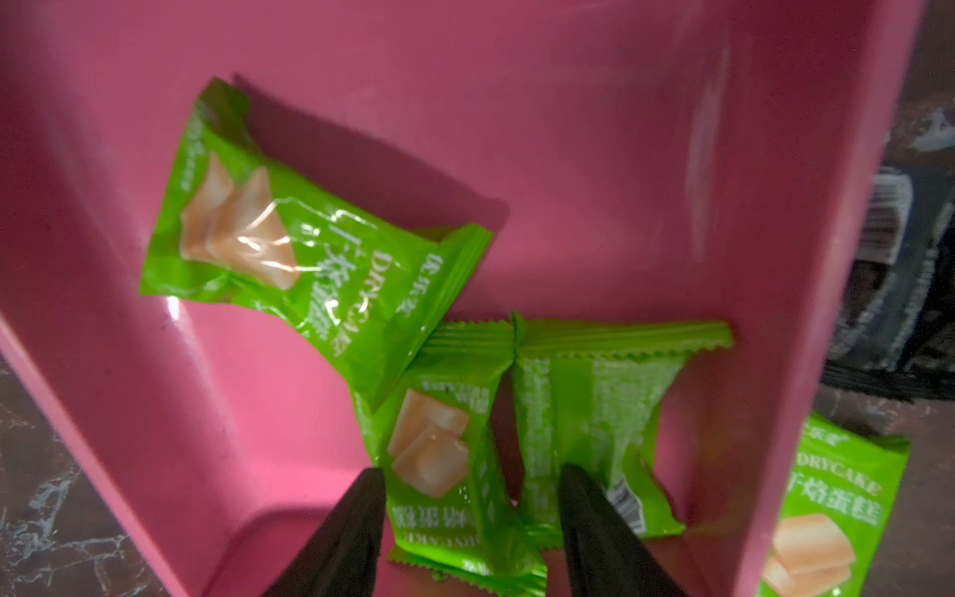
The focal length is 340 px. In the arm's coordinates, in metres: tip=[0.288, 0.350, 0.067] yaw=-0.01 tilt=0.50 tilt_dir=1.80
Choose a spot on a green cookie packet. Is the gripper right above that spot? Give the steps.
Green cookie packet: at (595, 374)
Spot straight below the gripper: (471, 485)
Offset right in the picture: about 0.031 m
Offset up in the picture: about 0.033 m
Picture right, in the arm's axes = (cos(yaw), sin(yaw)) = (cos(-0.01), sin(-0.01)) = (1.000, -0.010)
Picture up, in the arm's axes = (-sin(yaw), cos(yaw)) = (0.010, 1.000)
Move = offset right * picture right + offset up * picture up = 0.031 * (1.000, -0.010) + 0.033 * (0.010, 1.000) = (0.031, 0.033) m
New position = tip + move = (0.288, 0.350) + (0.031, 0.033) = (0.319, 0.383) m
Distance to move = sqrt(0.031^2 + 0.033^2) = 0.045 m
Lined up (within 0.02 m)? 0.045 >= 0.02, so no
